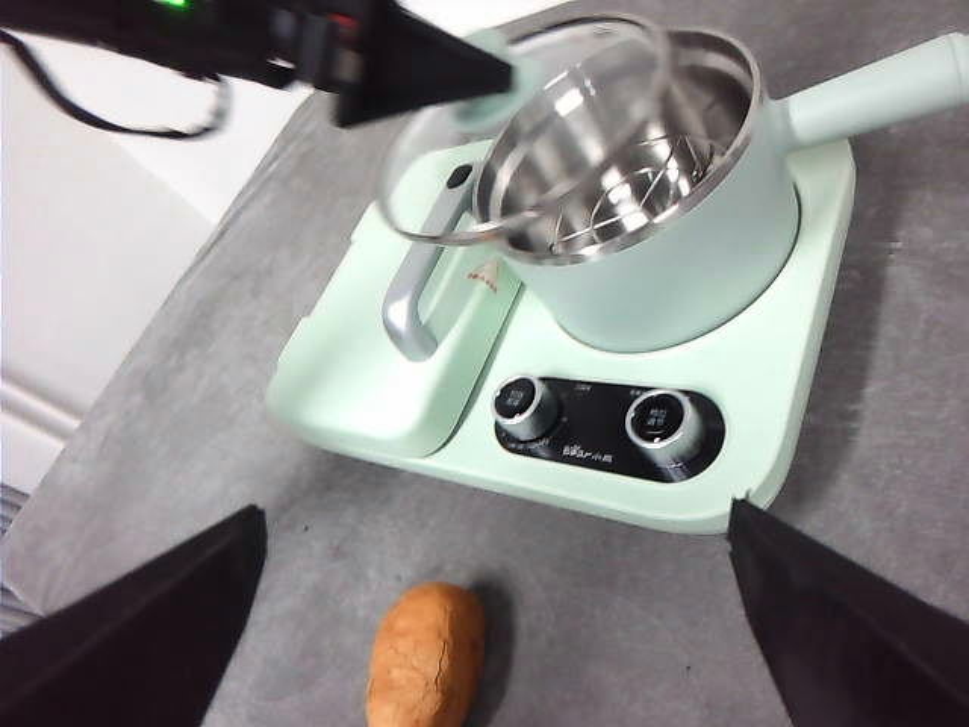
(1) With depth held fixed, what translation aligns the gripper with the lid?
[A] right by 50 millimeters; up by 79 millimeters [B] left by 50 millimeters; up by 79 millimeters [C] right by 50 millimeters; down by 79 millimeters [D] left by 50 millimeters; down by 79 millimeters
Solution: A
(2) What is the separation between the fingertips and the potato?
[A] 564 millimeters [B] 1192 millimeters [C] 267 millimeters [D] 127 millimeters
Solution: C
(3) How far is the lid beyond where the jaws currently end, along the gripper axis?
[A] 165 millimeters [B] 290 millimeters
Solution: B
